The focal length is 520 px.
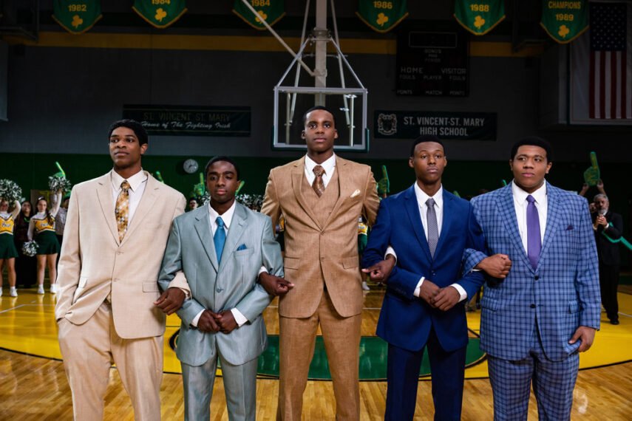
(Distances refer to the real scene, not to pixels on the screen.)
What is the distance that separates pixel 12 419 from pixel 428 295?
2.73m

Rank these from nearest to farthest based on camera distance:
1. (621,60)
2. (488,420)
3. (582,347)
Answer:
(582,347) → (488,420) → (621,60)

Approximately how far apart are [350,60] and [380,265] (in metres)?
10.2

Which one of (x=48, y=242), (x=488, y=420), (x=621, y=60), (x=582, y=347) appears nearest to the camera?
(x=582, y=347)

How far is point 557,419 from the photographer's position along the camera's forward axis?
225cm

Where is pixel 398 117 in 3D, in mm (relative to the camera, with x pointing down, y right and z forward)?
(-2125, 1865, 11922)

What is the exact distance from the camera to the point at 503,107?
39.4ft

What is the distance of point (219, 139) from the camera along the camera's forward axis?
472 inches

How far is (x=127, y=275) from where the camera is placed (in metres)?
2.33

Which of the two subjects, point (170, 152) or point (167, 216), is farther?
point (170, 152)

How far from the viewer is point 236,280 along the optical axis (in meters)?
2.38

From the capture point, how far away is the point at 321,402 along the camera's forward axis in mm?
3625

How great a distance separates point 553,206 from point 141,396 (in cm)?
201

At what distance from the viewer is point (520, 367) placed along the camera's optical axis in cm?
229

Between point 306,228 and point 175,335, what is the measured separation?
3.51 m

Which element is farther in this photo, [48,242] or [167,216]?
[48,242]

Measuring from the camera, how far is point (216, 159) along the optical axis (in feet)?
8.12

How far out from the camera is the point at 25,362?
14.9ft

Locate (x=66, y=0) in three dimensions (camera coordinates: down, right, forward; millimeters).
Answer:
(-4052, -4815, 10109)

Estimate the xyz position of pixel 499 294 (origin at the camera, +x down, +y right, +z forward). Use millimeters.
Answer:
(373, 814, 2330)

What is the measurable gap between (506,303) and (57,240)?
319 inches

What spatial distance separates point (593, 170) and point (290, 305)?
676cm
